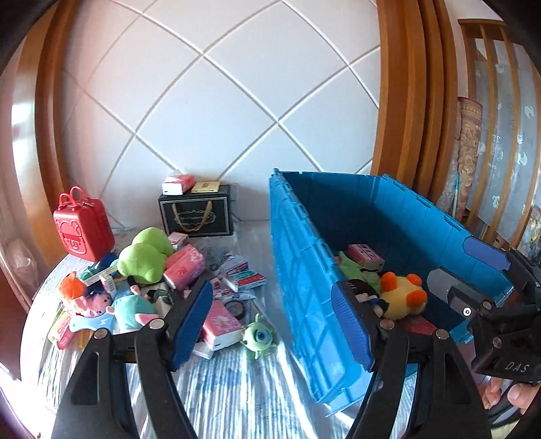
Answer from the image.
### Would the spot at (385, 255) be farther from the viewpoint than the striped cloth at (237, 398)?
yes

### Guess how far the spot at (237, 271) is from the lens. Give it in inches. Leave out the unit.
23.4

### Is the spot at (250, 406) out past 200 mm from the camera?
yes

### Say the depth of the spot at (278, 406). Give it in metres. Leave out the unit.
0.298

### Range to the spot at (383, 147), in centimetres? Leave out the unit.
72.3

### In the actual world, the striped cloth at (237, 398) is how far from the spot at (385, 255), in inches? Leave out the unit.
23.4

